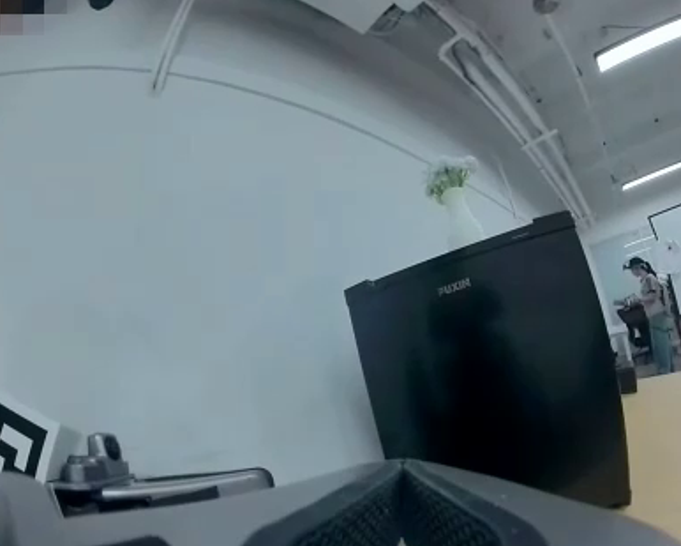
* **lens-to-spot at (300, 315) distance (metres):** 0.75
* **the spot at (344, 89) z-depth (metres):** 1.40
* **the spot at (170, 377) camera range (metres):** 0.53
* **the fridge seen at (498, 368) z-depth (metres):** 0.32
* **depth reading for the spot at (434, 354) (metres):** 0.39
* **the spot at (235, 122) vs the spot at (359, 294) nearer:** spot at (359, 294)
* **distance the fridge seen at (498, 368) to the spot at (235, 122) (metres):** 1.08
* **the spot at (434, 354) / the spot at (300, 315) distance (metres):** 0.45
